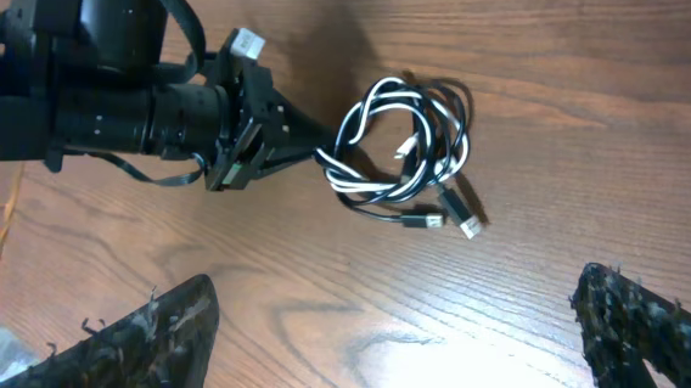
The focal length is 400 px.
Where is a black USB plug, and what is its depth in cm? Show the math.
Position in the image: (466, 219)
Edge pixels: (437, 187), (477, 232)
Apparent size = √((477 - 437)² + (232 - 187)²) = 60 px
Actual size ≈ 4.9 cm
Distance = focal length × actual size / apparent size = 400 × 4.9 / 60 = 32.7 cm
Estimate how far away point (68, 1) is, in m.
0.204
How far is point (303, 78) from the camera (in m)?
0.421
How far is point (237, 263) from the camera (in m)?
0.431
